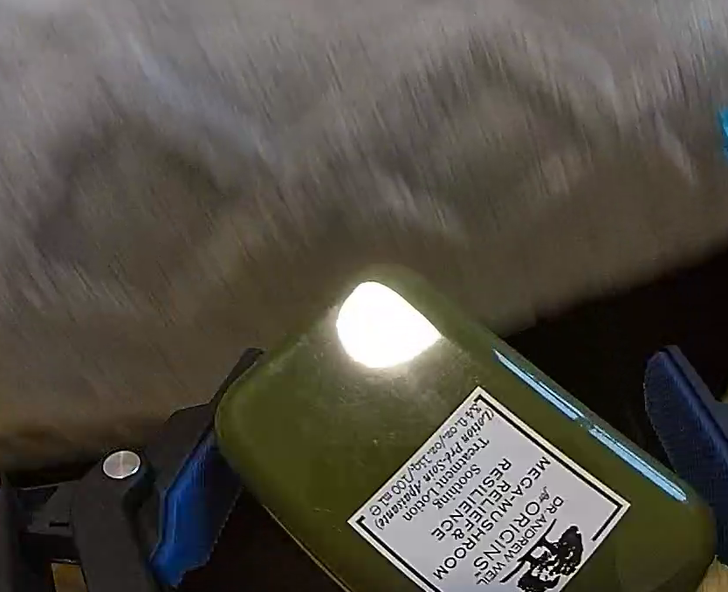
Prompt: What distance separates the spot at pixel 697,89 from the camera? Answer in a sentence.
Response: Its depth is about 14.4 cm.

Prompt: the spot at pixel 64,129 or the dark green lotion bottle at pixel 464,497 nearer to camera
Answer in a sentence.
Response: The dark green lotion bottle at pixel 464,497 is closer to the camera.

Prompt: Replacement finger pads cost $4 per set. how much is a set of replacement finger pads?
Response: $4

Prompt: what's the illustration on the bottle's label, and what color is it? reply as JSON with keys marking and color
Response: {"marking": "tree", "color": "black"}

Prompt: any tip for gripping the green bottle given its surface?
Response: Grip firmly, it's smooth and glossy

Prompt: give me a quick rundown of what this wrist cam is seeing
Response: A green Origins lotion bottle with a white label sits between two gripper fingers with blue pads. Behind it is a blurry grey-brown surface, with dark areas around the gripper. A bright glare shows on the bottle.

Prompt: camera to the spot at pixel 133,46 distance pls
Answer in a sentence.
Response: I'd estimate 11.1 cm.

